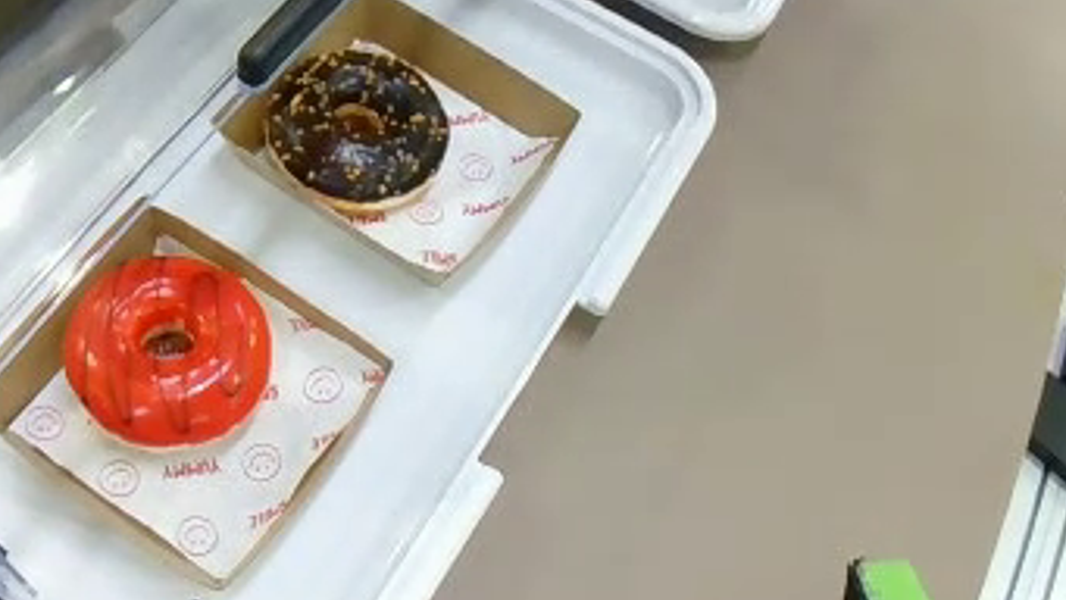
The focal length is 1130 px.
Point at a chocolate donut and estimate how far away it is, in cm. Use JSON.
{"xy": [354, 117], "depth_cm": 56.9}
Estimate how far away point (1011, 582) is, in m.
0.685
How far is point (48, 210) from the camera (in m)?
0.357
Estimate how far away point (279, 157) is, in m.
0.551
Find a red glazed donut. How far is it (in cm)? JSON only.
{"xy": [167, 335], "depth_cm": 49.6}
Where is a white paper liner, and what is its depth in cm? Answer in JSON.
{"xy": [207, 501], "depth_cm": 48.4}
